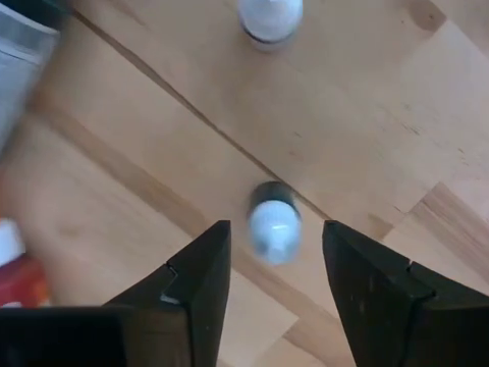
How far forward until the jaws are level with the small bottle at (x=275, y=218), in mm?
6
